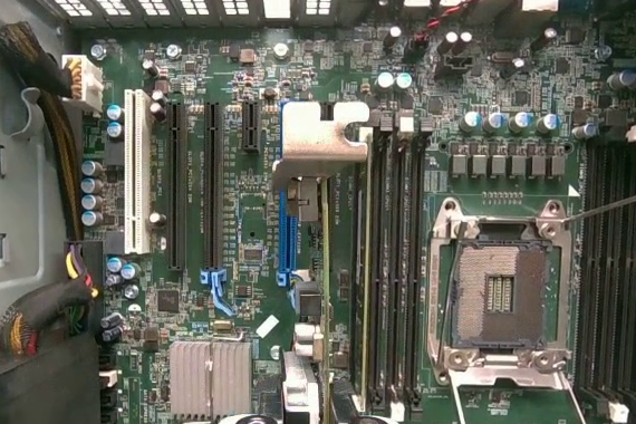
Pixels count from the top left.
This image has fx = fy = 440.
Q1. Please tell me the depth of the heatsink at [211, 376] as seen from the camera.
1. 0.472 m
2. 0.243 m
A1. 2.

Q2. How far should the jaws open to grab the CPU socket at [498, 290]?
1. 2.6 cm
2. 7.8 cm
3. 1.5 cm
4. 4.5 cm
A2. 2.

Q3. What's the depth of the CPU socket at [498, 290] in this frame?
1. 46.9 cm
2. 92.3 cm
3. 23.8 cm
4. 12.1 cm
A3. 3.

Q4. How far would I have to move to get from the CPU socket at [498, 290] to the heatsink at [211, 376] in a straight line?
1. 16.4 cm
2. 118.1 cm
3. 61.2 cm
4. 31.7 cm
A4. 1.

